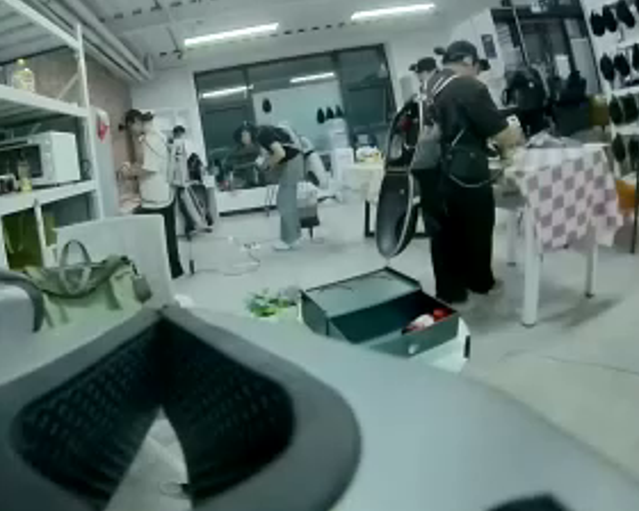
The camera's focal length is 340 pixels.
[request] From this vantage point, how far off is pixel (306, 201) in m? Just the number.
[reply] 4.27
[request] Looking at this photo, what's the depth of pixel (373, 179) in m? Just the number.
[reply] 3.08
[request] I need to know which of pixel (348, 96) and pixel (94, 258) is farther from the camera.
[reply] pixel (348, 96)
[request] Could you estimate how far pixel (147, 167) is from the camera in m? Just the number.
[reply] 2.55
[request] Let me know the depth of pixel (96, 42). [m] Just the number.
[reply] 2.47
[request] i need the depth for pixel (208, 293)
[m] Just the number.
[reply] 2.68
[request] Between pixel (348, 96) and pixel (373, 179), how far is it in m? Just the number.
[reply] 2.96
